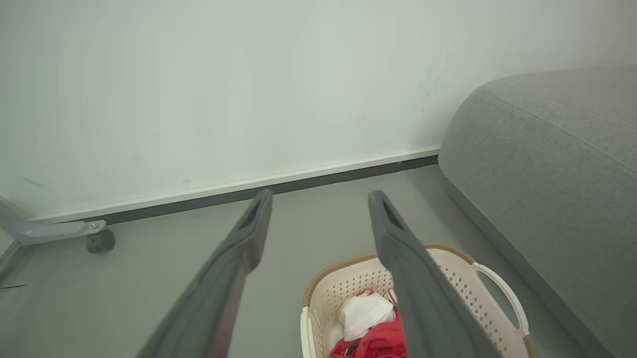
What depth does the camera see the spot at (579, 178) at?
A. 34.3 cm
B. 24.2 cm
A
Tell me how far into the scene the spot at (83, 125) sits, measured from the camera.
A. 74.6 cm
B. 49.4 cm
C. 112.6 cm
B
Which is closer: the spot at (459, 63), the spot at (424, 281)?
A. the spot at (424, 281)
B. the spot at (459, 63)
A
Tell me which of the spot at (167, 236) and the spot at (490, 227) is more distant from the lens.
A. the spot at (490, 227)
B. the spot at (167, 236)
B
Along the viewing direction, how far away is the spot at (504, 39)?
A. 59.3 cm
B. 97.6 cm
A
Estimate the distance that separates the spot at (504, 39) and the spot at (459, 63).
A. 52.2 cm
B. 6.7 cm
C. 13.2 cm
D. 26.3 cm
C
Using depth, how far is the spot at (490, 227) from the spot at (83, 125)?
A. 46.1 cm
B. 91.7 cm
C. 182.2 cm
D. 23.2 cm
B
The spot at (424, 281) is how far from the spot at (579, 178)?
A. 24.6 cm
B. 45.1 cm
B
